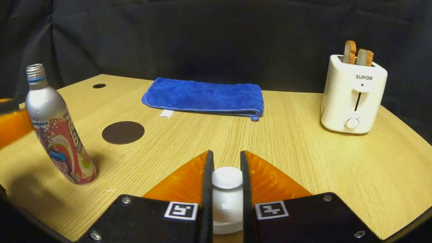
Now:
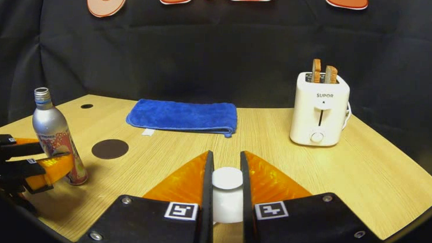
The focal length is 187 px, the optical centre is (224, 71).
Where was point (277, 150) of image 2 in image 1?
[308, 136]
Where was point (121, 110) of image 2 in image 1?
[136, 90]
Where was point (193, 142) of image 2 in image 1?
[216, 125]
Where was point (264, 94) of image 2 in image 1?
[292, 77]
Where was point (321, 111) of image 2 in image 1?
[359, 94]
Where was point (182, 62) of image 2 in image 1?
[205, 39]
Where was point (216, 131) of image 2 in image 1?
[242, 113]
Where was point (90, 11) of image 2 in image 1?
out of view
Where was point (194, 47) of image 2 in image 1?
[220, 24]
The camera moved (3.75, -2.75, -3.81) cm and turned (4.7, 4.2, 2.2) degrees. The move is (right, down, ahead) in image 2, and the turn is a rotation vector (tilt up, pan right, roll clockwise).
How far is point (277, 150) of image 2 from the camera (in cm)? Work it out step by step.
Same point in image 1: (308, 136)
Lens distortion: too large to triangulate
Depth by eye ≈ 36.9 cm
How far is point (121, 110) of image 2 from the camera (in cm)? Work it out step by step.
Same point in image 1: (136, 90)
Lens distortion: too large to triangulate
Depth by eye ≈ 57.6 cm
